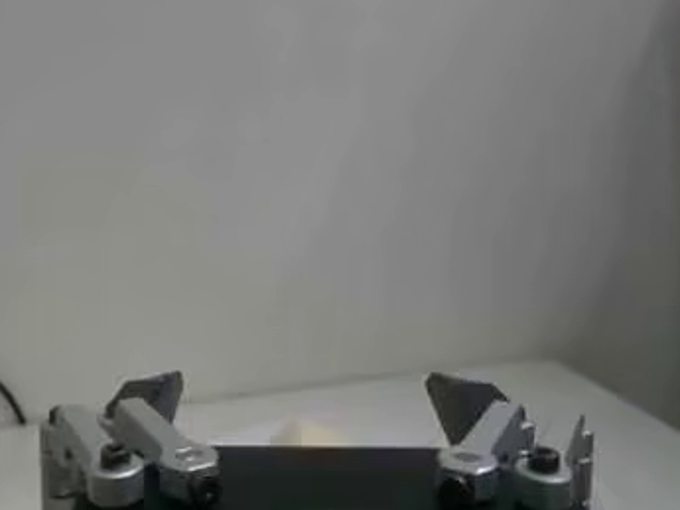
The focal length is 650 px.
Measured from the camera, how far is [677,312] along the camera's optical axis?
0.864m

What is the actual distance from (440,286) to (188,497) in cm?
66.1

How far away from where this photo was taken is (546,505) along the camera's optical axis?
0.493 ft

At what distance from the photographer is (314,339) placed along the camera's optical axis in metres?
0.756

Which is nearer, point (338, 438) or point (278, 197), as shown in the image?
point (338, 438)

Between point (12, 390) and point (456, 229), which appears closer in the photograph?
point (12, 390)

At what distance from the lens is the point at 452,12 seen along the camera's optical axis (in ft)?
2.427

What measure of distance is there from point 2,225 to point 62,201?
66mm

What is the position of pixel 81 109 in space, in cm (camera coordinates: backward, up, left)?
(-64.4, 15.2, 27.0)

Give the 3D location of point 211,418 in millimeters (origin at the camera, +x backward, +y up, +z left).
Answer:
(-691, -176, 140)

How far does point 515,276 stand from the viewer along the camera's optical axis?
804 millimetres

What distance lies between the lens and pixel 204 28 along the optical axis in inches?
26.57

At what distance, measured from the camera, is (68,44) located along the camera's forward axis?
631 millimetres

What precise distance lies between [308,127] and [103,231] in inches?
9.94

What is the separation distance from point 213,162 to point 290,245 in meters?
0.127

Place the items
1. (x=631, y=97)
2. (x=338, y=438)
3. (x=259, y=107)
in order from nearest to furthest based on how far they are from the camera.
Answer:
(x=338, y=438) < (x=259, y=107) < (x=631, y=97)

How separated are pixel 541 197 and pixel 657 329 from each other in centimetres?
23.7

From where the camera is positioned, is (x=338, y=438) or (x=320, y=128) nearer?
(x=338, y=438)

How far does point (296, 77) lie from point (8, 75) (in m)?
0.302

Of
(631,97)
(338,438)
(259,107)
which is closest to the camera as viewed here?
(338,438)

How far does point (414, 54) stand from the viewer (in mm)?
736

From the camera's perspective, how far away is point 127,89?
65.6cm

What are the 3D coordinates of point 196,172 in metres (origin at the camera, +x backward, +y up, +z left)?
(-0.693, 0.091, 0.159)
